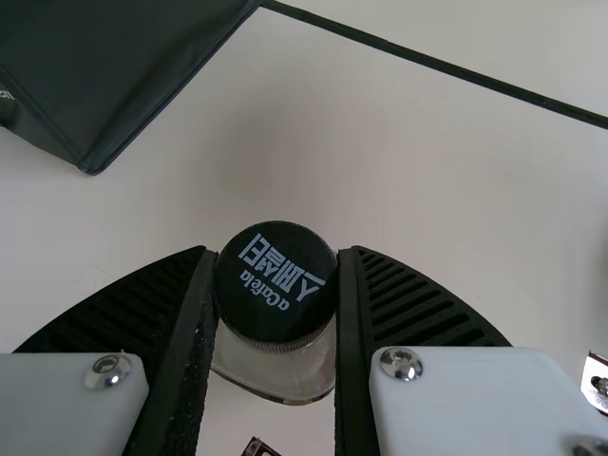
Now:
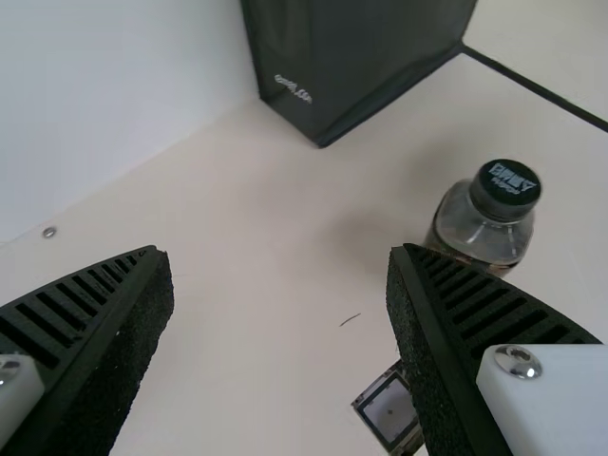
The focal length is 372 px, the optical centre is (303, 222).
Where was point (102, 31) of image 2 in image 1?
out of view
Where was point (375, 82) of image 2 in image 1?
[140, 68]
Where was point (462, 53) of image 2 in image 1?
[259, 7]
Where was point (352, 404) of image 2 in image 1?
out of view
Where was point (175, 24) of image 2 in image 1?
out of view
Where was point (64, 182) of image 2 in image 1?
out of view
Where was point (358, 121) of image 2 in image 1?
[140, 124]
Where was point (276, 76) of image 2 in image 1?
out of view
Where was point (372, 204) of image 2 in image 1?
[177, 236]
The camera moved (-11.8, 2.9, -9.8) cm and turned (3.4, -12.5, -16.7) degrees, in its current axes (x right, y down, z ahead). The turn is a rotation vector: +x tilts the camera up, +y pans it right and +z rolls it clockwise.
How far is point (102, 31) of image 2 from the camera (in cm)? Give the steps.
Same point in image 1: out of view, so can't triangulate
Estimated depth ≈ 34.4 cm
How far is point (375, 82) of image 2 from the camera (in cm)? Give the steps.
Same point in image 1: (140, 68)
Lens distortion: small
With the camera's turn undone = (140, 68) rotated by (-3.4, 12.5, 16.7) degrees = (274, 75)
Parallax in x = 274 − 375 = -101 px
Pixels from centre = 274 − 303 = -29 px
Depth = (focal length × move right − pixels from centre × move ahead) ÷ parallax = (372 × (-11.8) − (-29) × (-9.8)) ÷ (-101) = (-4389.6 − 284.2) ÷ (-101) = -4673.8 ÷ (-101) = 46.3 cm
